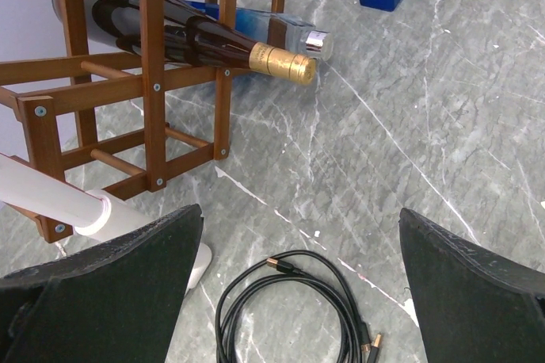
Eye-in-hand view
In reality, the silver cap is 3.3 cm wide.
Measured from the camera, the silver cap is 40.7 cm away.
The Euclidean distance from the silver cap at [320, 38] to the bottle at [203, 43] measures 13.5 cm.
